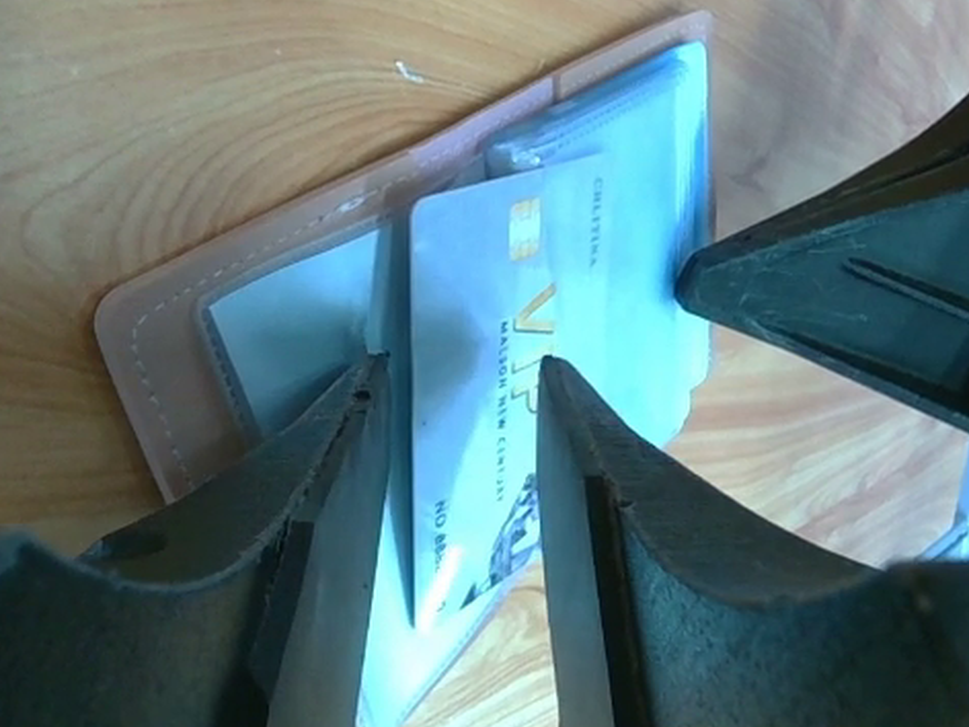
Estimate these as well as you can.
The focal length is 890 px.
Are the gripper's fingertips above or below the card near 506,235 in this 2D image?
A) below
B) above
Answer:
A)
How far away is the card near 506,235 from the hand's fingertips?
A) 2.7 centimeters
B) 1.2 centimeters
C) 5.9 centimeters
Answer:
A)
